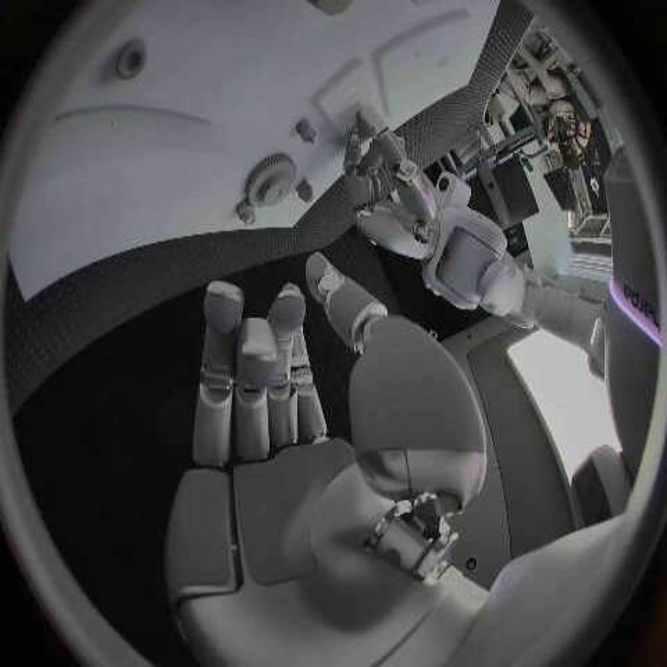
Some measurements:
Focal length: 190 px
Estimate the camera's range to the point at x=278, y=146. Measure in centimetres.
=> 14 centimetres
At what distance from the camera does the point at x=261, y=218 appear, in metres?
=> 0.25 metres
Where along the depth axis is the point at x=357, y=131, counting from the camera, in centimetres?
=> 17 centimetres
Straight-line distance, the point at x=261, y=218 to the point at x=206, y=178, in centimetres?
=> 13 centimetres
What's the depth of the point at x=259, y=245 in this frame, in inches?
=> 13 inches
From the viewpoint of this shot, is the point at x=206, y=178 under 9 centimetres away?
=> no
